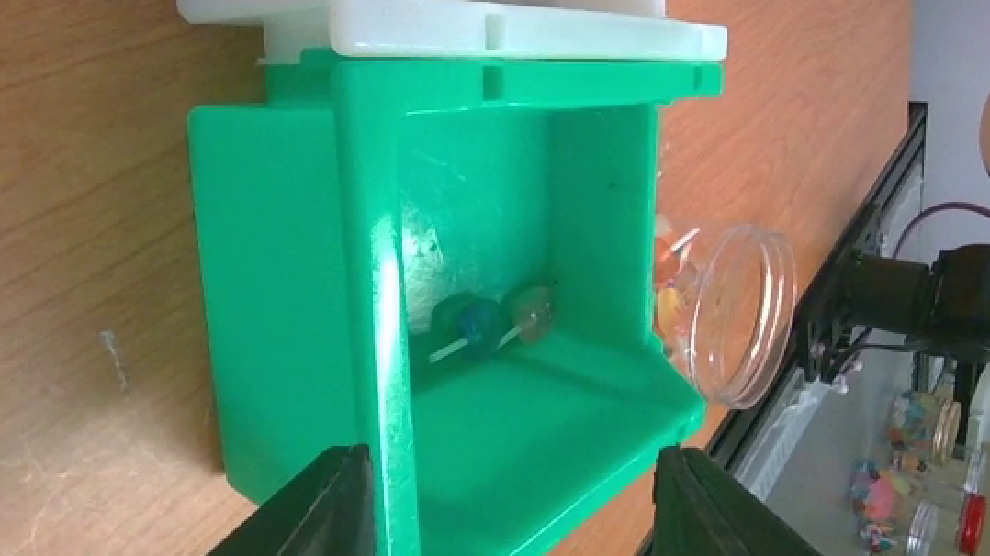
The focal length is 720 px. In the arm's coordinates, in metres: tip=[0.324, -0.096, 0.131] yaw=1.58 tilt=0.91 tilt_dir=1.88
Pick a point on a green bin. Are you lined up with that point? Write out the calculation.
Green bin: pixel (291, 322)
Spot straight below the gripper: (127, 315)
Error right in the picture ≈ 0.015 m
Error up in the picture ≈ 0.005 m
Picture right, in the arm's axes = (cos(yaw), sin(yaw)) = (cos(1.58), sin(1.58)) = (-0.009, 1.000)
Picture up, in the arm's axes = (-sin(yaw), cos(yaw)) = (-1.000, -0.009)
Move = error right × picture right + error up × picture up = 0.015 × (-0.009, 1.000) + 0.005 × (-1.000, -0.009) = (-0.005, 0.015) m
Goal = tip + move = (0.324, -0.096) + (-0.005, 0.015) = (0.319, -0.081) m
Distance to move = √((-0.005)² + 0.015²) = 0.016 m
Lined up (within 0.02 m)? 0.016 < 0.02, so yes
